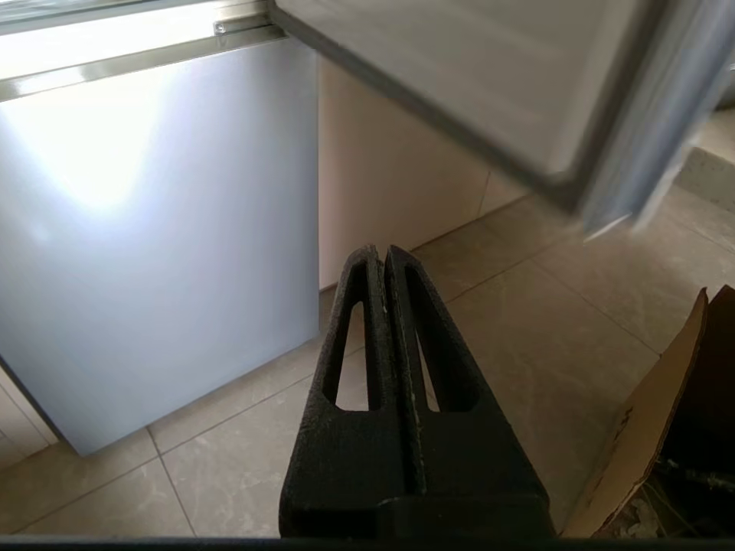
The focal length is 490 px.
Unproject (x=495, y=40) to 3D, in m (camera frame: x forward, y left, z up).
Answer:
(0.481, -0.121, 0.224)

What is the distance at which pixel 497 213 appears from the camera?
67.26 inches

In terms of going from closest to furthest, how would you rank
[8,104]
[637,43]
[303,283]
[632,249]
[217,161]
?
[637,43] → [8,104] → [217,161] → [303,283] → [632,249]

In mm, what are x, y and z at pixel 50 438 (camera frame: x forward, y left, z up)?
(1013, 677, -348)

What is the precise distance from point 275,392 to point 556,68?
949mm

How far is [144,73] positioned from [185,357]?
57.2 cm

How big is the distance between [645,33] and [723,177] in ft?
0.579

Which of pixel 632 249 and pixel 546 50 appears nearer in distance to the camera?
pixel 546 50

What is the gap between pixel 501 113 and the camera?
50.9 centimetres

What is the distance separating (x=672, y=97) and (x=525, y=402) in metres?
0.924

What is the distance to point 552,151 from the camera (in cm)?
48.1

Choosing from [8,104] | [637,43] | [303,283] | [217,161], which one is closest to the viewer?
[637,43]

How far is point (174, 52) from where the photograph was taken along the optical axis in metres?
0.698

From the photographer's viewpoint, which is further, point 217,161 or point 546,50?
point 217,161

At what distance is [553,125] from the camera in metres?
0.470

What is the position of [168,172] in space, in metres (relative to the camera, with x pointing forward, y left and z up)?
(0.761, 0.312, 0.161)

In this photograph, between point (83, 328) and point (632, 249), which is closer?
point (83, 328)

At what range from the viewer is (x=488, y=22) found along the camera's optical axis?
1.570 ft

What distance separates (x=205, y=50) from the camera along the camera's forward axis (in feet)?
2.317

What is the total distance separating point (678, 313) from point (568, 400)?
0.498 meters

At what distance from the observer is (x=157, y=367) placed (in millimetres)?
977

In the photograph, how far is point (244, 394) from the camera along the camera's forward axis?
1168 millimetres

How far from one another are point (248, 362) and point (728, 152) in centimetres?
96.5
